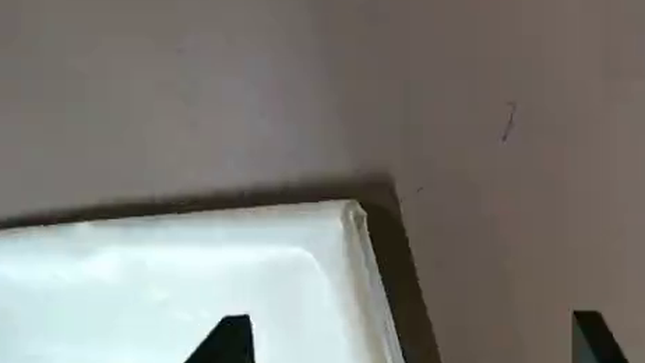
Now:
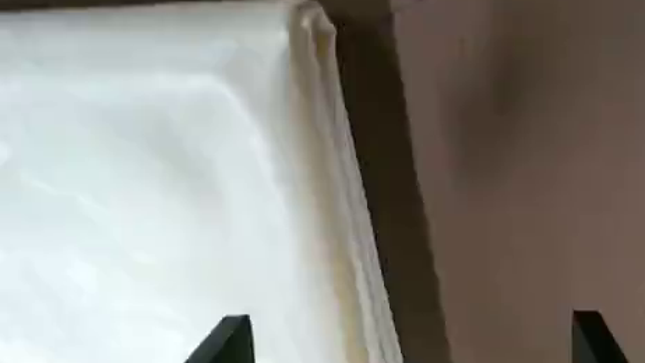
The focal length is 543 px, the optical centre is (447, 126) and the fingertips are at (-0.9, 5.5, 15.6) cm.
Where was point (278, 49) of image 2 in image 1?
[336, 228]
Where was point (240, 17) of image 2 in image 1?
[309, 211]
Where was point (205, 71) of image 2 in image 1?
[287, 243]
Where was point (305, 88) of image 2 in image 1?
[353, 249]
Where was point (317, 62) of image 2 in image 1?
[357, 232]
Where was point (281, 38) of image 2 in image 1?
[338, 222]
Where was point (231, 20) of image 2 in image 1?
[302, 213]
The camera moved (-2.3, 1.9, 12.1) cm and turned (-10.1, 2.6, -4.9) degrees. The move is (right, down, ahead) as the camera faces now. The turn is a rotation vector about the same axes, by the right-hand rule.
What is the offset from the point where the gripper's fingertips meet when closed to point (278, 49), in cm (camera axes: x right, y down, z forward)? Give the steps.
Same point in image 1: (336, 228)
Lens distortion: small
Corrected for the turn = (336, 228) rotated by (10.1, -2.6, 4.9) degrees = (308, 121)
Shift in y = 121 - 49 = 72 px
Pixels from centre = 121 - 126 = -5 px
Depth = (focal length * move down - pixels from centre * move ahead) / shift = (543 * 1.9 - (-5) * 12.1) / 72 = (1031.7 - (-60.5)) / 72 = 1092.2 / 72 = 15.2 cm
Right of the camera = (x - centre x) * depth / focal length = (278 - 447) * 15.2 / 543 = -4.7 cm
Down from the camera = (y - centre y) * depth / focal length = (49 - 126) * 15.2 / 543 = -2.2 cm
From the fingertips = (right, down, depth) - fingertips = (-4.7, -2.2, 15.2) - (-0.9, 5.5, 15.6) = (-3.8, -7.7, -0.4) cm
Between the fingers? no
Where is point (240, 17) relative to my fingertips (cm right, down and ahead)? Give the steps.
Same point in image 1: (309, 211)
Lens distortion: small
Corrected for the turn = (309, 211) rotated by (10.1, -2.6, 4.9) degrees = (281, 102)
Shift in y = 102 - 17 = 85 px
Pixels from centre = 102 - 126 = -24 px
Depth = (focal length * move down - pixels from centre * move ahead) / shift = (543 * 1.9 - (-24) * 12.1) / 85 = (1031.7 - (-290.4)) / 85 = 1322.1 / 85 = 15.6 cm
Right of the camera = (x - centre x) * depth / focal length = (240 - 447) * 15.6 / 543 = -5.9 cm
Down from the camera = (y - centre y) * depth / focal length = (17 - 126) * 15.6 / 543 = -3.1 cm
From the fingertips = (right, down, depth) - fingertips = (-5.9, -3.1, 15.6) - (-0.9, 5.5, 15.6) = (-5.0, -8.6, 0.0) cm
Between the fingers? no
